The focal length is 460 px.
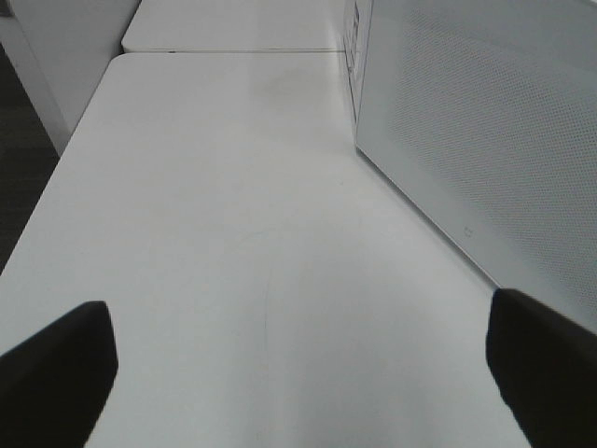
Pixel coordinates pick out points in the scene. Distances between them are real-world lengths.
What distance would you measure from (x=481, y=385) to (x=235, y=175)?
1.053ft

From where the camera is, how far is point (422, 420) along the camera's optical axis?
1.136 ft

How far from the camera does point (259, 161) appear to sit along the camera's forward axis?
1.772 ft

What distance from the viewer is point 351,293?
42.0cm

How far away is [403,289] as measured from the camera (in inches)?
16.63

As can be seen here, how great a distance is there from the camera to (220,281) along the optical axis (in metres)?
0.429

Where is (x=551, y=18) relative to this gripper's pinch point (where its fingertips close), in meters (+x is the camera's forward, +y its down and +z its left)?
(0.156, -0.142, -0.152)

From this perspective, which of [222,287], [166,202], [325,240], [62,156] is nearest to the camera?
[222,287]

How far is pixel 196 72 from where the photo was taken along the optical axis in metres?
0.668

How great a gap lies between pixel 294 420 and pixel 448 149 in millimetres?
255

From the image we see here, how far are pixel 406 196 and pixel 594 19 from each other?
26.7 cm

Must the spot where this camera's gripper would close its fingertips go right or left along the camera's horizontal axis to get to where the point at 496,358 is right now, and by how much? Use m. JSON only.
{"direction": "right", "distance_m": 0.050}

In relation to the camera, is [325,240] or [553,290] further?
[325,240]

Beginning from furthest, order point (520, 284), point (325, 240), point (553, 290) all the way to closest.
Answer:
1. point (325, 240)
2. point (520, 284)
3. point (553, 290)

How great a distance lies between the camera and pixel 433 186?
1.455 ft

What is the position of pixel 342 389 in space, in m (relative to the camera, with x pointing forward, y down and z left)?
(0.362, 0.145, -0.036)

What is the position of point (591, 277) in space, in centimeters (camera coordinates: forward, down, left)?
(31.7, 5.1, -20.1)

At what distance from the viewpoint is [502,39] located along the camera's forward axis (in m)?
0.313

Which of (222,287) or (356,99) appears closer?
(222,287)

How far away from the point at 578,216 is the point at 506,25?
13.5cm

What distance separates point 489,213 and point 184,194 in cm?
30.8

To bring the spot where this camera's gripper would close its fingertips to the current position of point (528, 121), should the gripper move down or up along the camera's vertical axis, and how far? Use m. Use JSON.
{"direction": "up", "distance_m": 0.088}

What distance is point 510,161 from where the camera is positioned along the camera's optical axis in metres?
0.346

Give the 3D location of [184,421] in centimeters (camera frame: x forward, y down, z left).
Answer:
(34.7, 16.3, 8.4)

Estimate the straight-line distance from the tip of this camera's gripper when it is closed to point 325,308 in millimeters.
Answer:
297

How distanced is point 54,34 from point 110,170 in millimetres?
171
